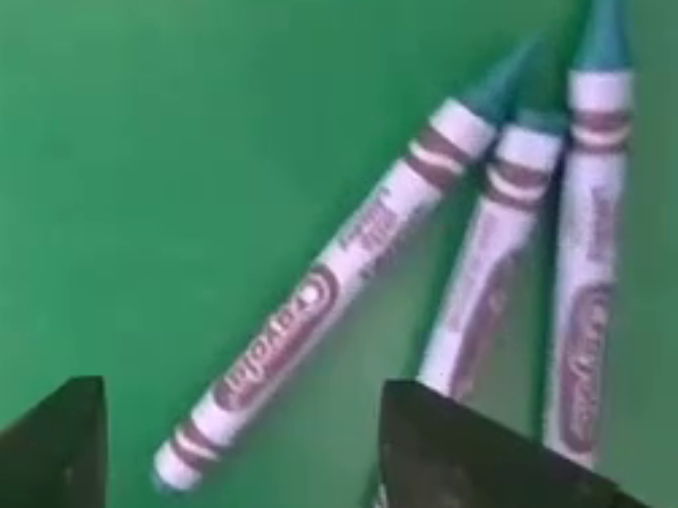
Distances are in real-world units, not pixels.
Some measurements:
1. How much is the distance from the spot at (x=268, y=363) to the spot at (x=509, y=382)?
My estimate is 0.039m.
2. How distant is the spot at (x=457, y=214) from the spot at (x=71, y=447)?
Close to 0.078m.
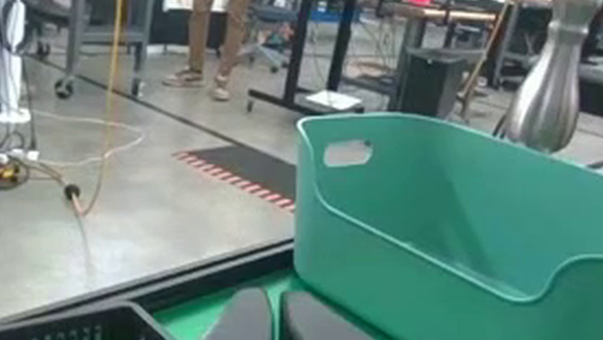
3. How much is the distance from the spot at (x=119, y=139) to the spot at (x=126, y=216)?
My estimate is 1.014m.
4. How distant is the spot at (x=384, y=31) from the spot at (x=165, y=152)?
Close to 2.389m.
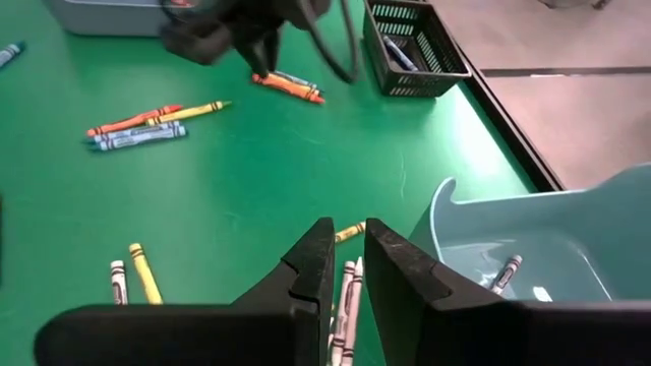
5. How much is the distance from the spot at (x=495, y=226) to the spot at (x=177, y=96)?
My estimate is 0.364m.
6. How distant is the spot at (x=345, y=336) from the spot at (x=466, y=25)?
Close to 2.476m.
